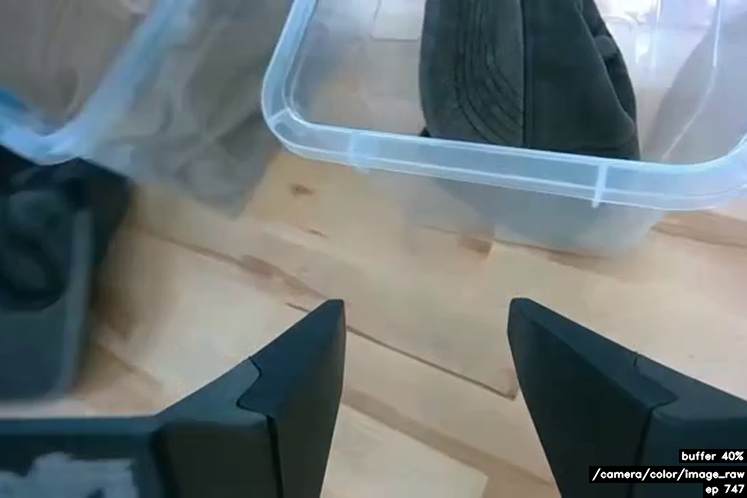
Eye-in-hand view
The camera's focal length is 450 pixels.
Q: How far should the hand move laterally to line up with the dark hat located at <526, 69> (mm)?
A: Right by 52 millimetres.
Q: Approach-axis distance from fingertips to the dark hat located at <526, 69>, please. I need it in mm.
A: 132 millimetres.
